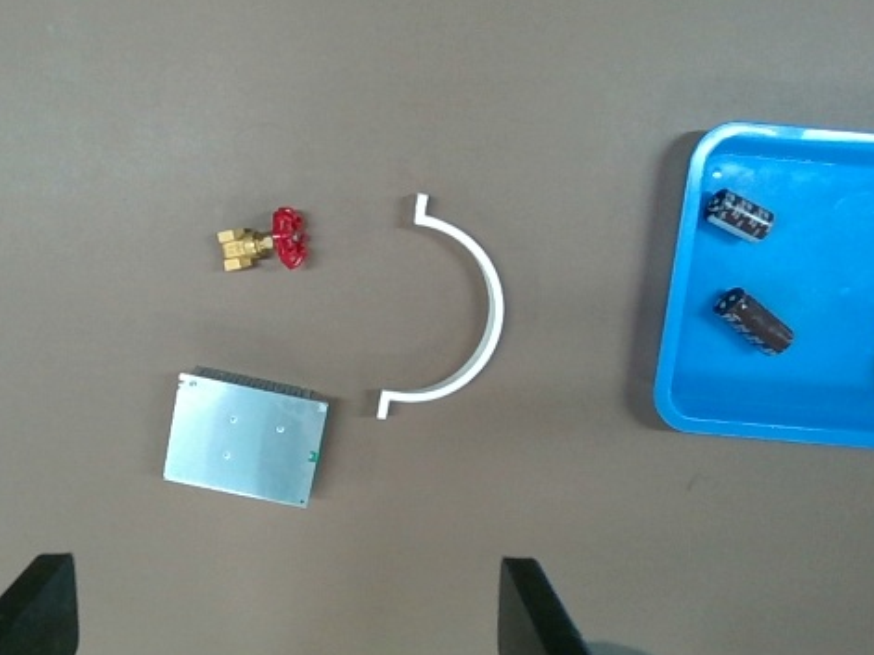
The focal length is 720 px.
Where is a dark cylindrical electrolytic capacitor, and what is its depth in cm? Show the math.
Position in the image: (754, 321)
Endpoints: (722, 295), (784, 348)
Span in pixels = √((784 − 722)² + (348 − 295)²) = 82 px
True span ≈ 6.8 cm
Depth = focal length × true span / span in pixels = 720 × 6.8 / 82 = 59.7 cm
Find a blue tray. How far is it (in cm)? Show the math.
Position in the image: (835, 271)
Endpoints: (785, 440), (810, 128)
Span in pixels = √((810 − 785)² + (440 − 128)²) = 313 px
True span ≈ 26.4 cm
Depth = focal length × true span / span in pixels = 720 × 26.4 / 313 = 60.7 cm
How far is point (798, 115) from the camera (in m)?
0.61
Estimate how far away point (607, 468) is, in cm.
66.1
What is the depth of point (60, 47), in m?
0.61
